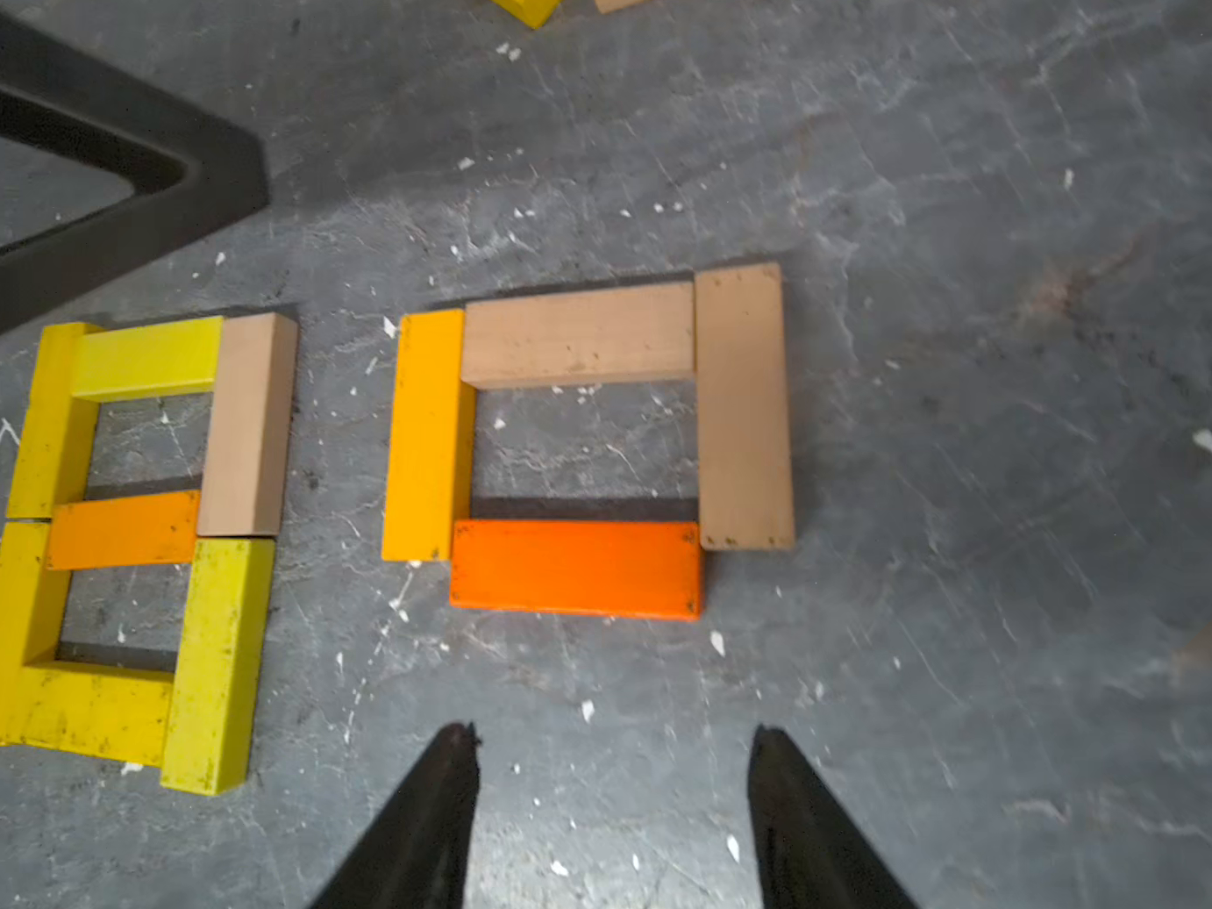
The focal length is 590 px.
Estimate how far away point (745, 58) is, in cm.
23.6
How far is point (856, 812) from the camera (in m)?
0.178
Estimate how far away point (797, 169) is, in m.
0.222
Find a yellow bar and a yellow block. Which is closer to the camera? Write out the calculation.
Yellow bar: at (151, 360), depth ≈ 27.4 cm
Yellow block: at (209, 733), depth ≈ 22.8 cm
Compare the depths: 22.8 < 27.4
Closer to the camera: yellow block
